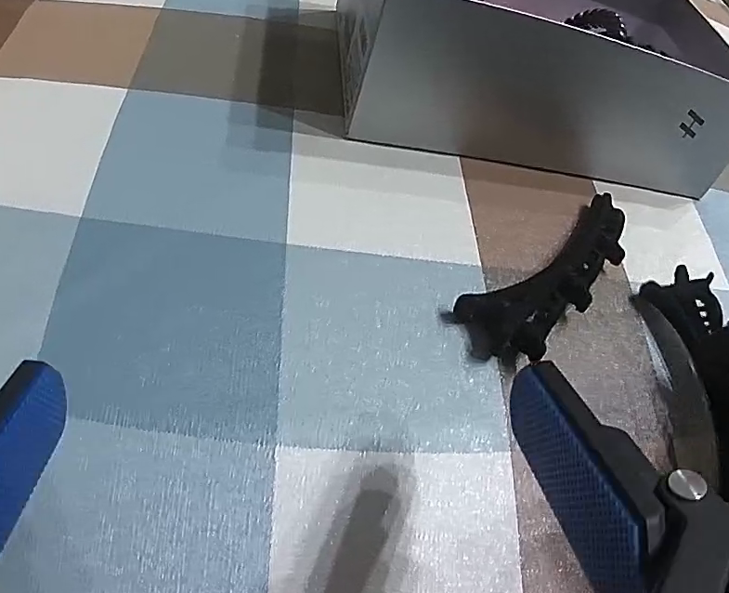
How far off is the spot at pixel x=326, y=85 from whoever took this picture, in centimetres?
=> Depth: 21.6 centimetres.
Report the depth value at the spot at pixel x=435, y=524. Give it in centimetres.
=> That's 13.5 centimetres.
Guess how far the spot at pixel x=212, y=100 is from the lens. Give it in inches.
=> Around 7.7 inches.
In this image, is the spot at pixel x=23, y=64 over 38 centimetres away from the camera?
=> No
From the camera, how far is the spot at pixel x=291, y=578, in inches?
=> Roughly 4.7 inches.
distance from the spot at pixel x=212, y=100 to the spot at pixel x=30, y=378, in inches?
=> I'd say 5.3 inches.
